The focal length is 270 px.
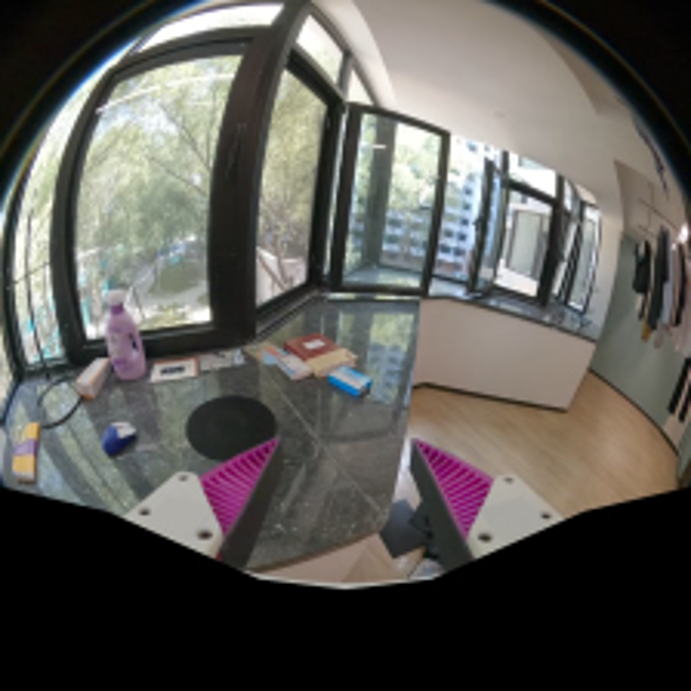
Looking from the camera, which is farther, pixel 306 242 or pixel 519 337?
pixel 519 337

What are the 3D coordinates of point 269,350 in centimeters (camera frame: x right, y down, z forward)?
(-26.2, 1.9, 90.6)

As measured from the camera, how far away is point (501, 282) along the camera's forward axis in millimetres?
2666

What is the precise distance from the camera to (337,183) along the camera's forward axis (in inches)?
50.04

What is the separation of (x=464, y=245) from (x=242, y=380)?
2354 mm

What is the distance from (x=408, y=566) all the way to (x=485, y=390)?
1816 millimetres

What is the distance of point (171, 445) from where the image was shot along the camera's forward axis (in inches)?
18.36

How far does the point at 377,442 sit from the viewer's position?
0.58 meters

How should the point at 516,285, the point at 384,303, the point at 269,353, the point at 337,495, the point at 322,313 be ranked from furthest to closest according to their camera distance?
the point at 516,285 → the point at 384,303 → the point at 322,313 → the point at 269,353 → the point at 337,495

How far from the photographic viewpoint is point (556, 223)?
206.7 centimetres

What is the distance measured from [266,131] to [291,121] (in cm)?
36.7

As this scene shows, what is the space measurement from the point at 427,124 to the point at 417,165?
1.015 ft

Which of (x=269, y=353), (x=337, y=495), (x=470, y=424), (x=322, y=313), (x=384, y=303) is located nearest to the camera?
(x=337, y=495)

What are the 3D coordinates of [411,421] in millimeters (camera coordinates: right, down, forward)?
(512, 595, 2004)

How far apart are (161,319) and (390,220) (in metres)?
1.27

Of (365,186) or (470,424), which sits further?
(470,424)

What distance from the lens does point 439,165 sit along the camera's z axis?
51.77 inches

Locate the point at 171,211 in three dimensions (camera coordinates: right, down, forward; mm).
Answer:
(-534, -407, 616)

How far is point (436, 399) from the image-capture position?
227.4 centimetres

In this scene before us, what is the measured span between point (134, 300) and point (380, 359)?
2.892ft

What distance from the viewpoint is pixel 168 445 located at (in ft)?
1.52

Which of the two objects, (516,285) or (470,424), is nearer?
(470,424)

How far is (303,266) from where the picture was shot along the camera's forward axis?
1.39 m
